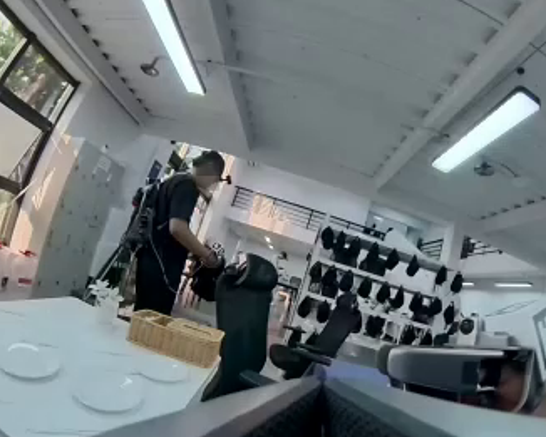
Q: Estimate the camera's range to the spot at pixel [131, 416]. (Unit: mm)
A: about 392 mm
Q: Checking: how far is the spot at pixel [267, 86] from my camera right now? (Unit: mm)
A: about 2700 mm
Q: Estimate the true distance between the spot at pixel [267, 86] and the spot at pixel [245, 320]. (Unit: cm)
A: about 247.7 cm
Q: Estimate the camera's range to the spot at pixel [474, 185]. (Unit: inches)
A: about 104.4 in
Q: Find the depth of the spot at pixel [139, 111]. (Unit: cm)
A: about 405.8 cm
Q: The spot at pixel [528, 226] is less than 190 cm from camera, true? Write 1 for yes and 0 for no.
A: 0
